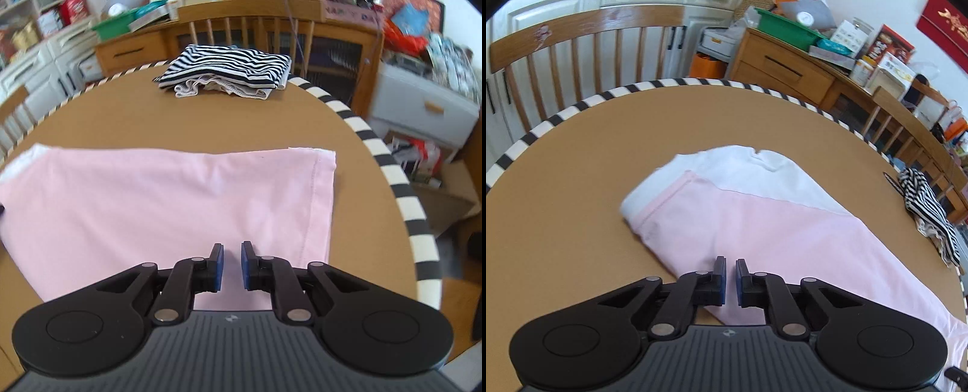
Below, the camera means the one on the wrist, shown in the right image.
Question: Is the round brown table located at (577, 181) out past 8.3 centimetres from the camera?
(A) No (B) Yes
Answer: (B) Yes

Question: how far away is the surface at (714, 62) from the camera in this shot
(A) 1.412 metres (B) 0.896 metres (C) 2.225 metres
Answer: (B) 0.896 metres

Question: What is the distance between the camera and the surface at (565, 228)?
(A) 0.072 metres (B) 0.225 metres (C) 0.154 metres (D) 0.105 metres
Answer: (C) 0.154 metres

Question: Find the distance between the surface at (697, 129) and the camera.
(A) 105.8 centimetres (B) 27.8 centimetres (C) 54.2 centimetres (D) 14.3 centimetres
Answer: (B) 27.8 centimetres

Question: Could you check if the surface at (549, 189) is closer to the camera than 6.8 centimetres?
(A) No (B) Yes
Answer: (A) No

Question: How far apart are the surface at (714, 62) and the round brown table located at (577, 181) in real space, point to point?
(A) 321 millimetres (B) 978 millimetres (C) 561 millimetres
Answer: (B) 978 millimetres

